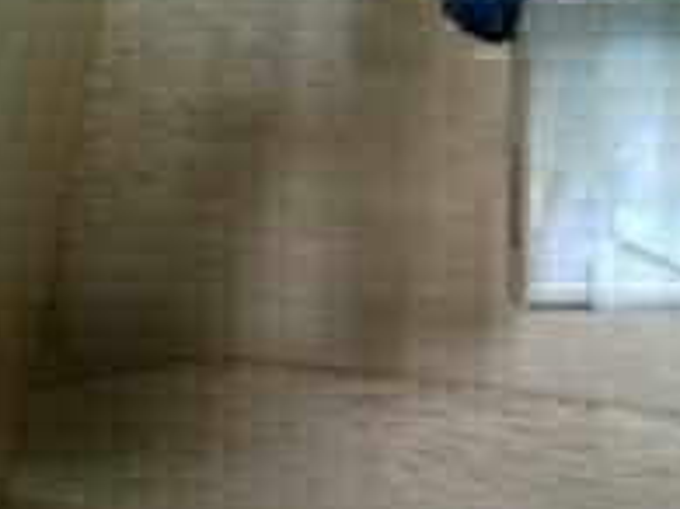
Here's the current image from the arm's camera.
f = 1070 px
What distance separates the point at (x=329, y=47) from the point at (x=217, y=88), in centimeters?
2.7 centimeters
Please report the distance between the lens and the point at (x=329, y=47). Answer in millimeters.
251 millimeters
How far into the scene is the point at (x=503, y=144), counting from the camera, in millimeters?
251 millimeters
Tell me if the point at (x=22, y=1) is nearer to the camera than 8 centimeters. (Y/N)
N
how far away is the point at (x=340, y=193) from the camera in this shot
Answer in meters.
0.253 meters
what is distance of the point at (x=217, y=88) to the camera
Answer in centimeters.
25.1 centimeters
